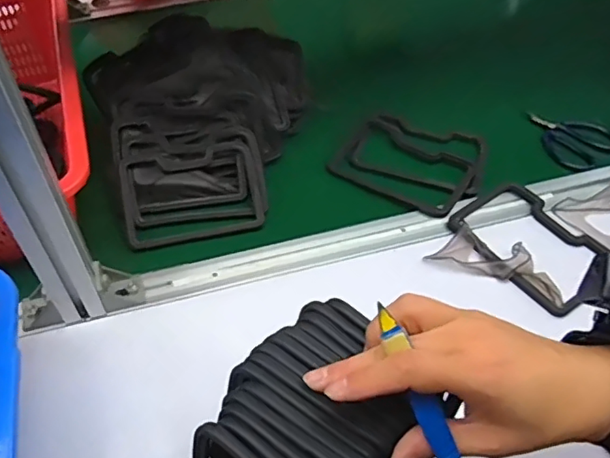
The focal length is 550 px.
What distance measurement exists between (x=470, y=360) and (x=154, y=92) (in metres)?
0.446

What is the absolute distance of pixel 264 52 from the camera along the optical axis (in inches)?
26.94

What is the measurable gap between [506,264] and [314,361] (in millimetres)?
304

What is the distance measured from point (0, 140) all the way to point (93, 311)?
0.684 feet

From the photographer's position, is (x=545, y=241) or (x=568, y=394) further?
(x=545, y=241)

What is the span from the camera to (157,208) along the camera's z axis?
588mm

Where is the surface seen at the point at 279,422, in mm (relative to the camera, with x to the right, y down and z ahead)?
(-15, 113, 310)

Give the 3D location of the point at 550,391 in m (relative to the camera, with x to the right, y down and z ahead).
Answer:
(0.130, 0.088, 0.301)

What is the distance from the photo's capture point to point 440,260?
56.7 cm

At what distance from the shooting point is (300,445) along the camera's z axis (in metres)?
0.302

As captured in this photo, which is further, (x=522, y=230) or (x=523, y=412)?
(x=522, y=230)

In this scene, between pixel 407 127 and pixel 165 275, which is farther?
pixel 407 127

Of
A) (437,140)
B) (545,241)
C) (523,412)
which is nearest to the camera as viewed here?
(523,412)

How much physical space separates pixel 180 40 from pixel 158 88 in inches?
3.31

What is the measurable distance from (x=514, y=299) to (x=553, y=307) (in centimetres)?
3.4

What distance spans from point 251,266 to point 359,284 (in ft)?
0.372

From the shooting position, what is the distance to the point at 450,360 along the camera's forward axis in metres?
0.291

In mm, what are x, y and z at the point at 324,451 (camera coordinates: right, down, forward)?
(11, 125, 300)

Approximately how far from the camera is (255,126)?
24.48 inches

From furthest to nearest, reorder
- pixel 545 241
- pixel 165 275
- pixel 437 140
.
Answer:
pixel 437 140 > pixel 545 241 > pixel 165 275

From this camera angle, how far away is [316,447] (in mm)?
301

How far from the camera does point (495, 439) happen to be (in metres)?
0.303

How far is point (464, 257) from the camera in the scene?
0.570 m
